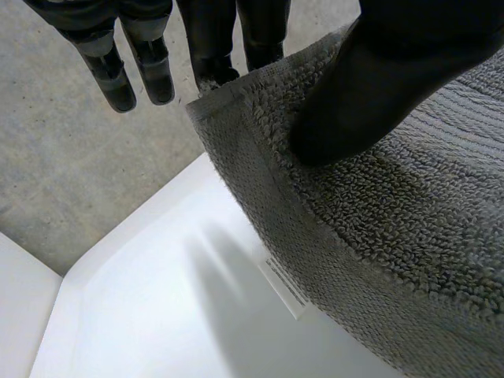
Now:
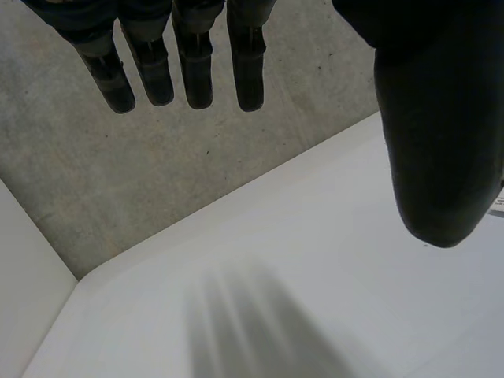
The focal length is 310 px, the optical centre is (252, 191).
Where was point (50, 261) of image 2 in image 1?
[22, 261]
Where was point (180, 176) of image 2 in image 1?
[154, 134]
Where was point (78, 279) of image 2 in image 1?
[62, 274]
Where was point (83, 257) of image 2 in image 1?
[61, 250]
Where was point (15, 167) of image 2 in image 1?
out of view
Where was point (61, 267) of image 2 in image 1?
[37, 266]
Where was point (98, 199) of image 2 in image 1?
[62, 179]
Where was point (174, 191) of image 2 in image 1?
[150, 153]
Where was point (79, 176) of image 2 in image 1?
[29, 156]
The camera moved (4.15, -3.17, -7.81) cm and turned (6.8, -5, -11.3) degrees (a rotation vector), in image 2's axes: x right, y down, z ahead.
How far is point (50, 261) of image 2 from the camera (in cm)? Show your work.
Match in image 1: (22, 261)
Lens distortion: small
Corrected for the turn = (22, 261) rotated by (-6.8, 5, 11.3) degrees = (44, 252)
Parallax in y = 252 - 261 = -9 px, too small to triangulate
Depth ≈ 55.9 cm
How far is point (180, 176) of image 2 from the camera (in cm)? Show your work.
Match in image 1: (154, 134)
Lens distortion: small
Corrected for the turn = (154, 134) rotated by (-6.8, 5, 11.3) degrees = (193, 157)
Parallax in y = 157 - 176 = -19 px
Pixels from centre = 157 - 191 = -34 px
Depth = (focal length * move down - pixels from centre * move ahead) / parallax = (310 * (-3.17) - (-34) * (-7.81)) / (-19) = (-982.7 - 265.54) / (-19) = -1248.24 / (-19) = 65.7 cm
